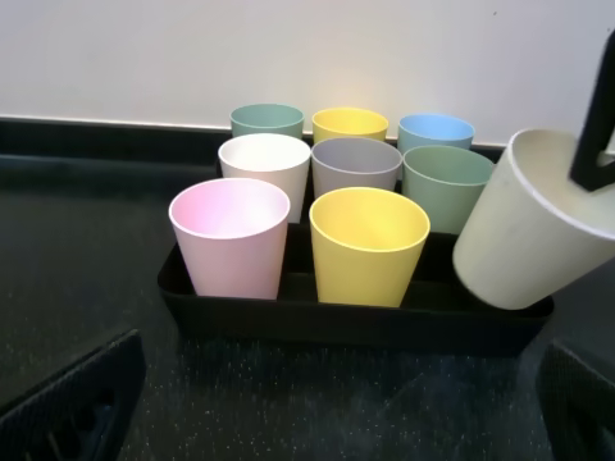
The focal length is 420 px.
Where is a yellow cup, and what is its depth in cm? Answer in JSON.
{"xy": [369, 223], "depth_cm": 30.3}
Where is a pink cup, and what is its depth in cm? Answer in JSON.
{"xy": [227, 211], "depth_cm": 29.9}
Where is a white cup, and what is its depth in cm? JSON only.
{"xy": [549, 229], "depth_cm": 18.9}
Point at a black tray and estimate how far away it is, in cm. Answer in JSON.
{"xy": [443, 322], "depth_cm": 26.1}
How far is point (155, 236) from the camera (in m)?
0.392
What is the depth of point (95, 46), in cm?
45.5
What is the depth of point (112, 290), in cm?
32.8
